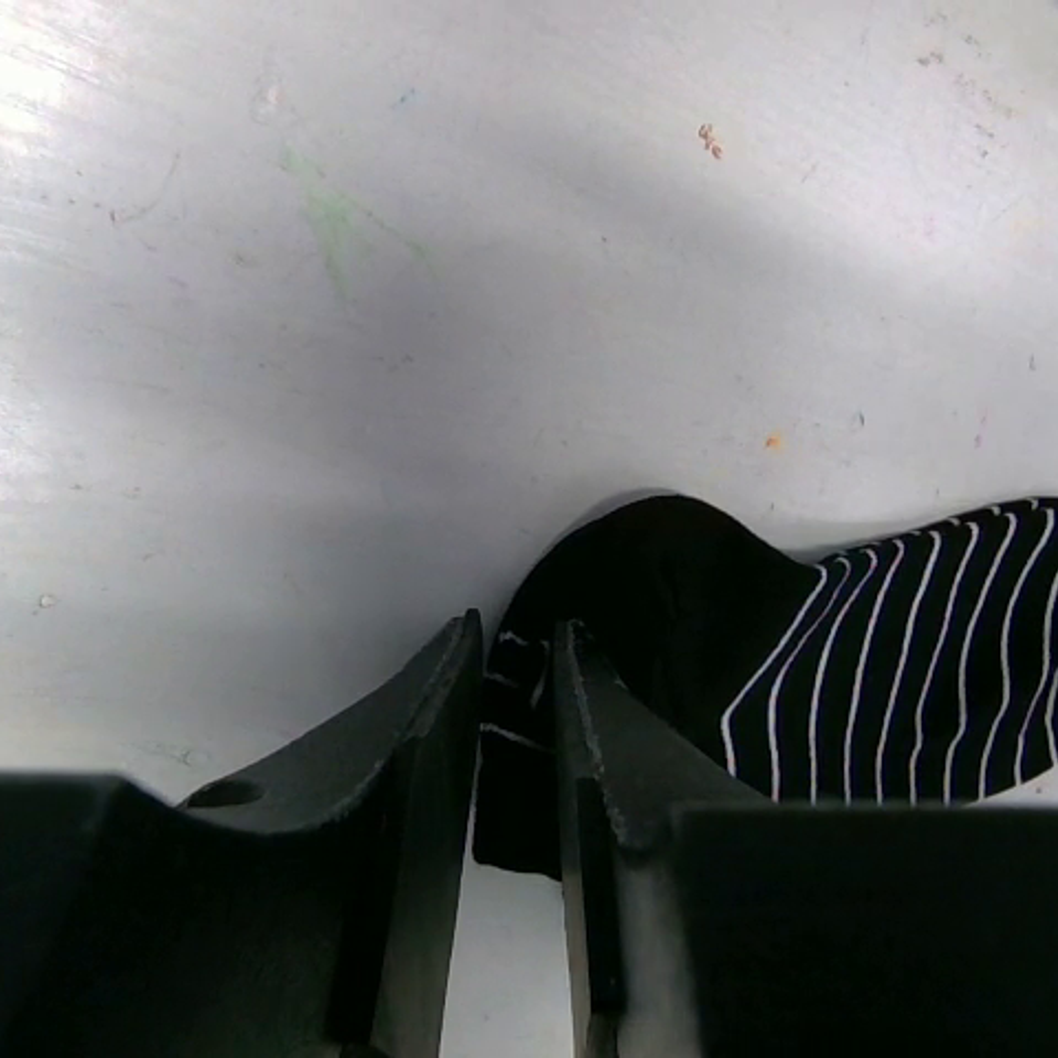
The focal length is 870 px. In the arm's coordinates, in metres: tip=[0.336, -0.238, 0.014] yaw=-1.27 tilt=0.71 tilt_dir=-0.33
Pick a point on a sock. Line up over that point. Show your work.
Sock: pixel (935, 662)
Spot straight below the gripper: (503, 627)
Offset right in the image ≈ 0.106 m
Offset up in the image ≈ -0.028 m
Image right, in the arm's axes = (cos(yaw), sin(yaw)) = (cos(-1.27), sin(-1.27)) = (0.296, -0.955)
Image up, in the arm's axes = (-sin(yaw), cos(yaw)) = (0.955, 0.296)
Move = offset right × image right + offset up × image up = 0.106 × (0.296, -0.955) + (-0.028) × (0.955, 0.296) = (0.005, -0.110) m
Target = tip + move = (0.336, -0.238) + (0.005, -0.110) = (0.341, -0.348) m
Length of the move = √(0.005² + (-0.110)²) = 0.110 m
Lined up to begin with (within 0.02 m)? 0.110 ≥ 0.02, so no
